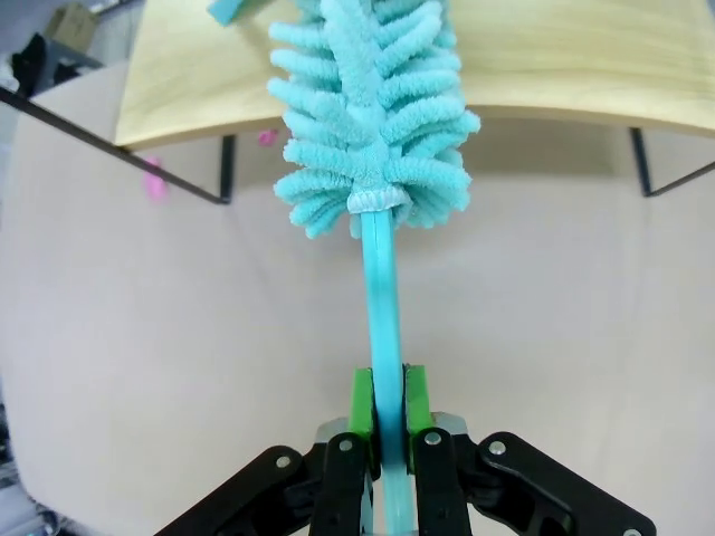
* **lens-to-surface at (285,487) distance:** 9 cm.
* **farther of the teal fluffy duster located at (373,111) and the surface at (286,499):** The teal fluffy duster located at (373,111).
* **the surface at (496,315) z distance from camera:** 32 cm.
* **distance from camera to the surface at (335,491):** 9 cm.
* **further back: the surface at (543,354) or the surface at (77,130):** The surface at (543,354).
